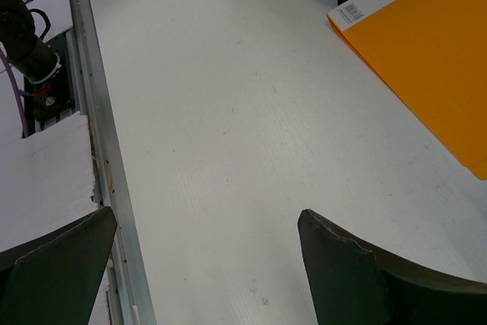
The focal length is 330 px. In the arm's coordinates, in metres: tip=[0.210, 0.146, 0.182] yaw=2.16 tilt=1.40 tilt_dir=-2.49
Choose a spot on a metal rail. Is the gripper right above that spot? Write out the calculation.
Metal rail: pixel (110, 185)
Where the gripper would land: (273, 287)
Error right in the picture: about -0.200 m
Error up in the picture: about 0.135 m
Picture right, in the arm's axes = (cos(yaw), sin(yaw)) = (cos(2.16), sin(2.16)) = (-0.556, 0.831)
Picture up, in the arm's axes = (-sin(yaw), cos(yaw)) = (-0.831, -0.556)
Move = error right * picture right + error up * picture up = -0.200 * (-0.556, 0.831) + 0.135 * (-0.831, -0.556) = (-0.001, -0.241) m
Goal = tip + move = (0.210, 0.146) + (-0.001, -0.241) = (0.209, -0.095) m
Length of the move = sqrt((-0.001)^2 + (-0.241)^2) = 0.241 m
Lined up (within 0.02 m)? 0.241 >= 0.02, so no
